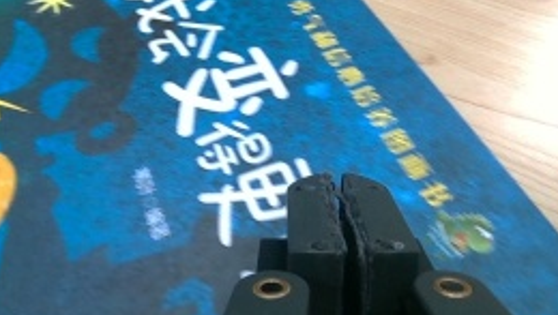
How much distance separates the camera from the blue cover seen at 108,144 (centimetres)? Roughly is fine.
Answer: 13
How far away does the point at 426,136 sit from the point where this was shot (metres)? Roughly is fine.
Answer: 0.13
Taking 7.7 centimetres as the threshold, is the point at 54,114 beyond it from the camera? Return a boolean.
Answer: True
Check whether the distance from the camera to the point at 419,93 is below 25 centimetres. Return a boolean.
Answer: True
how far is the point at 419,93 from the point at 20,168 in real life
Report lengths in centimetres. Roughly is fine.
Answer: 12
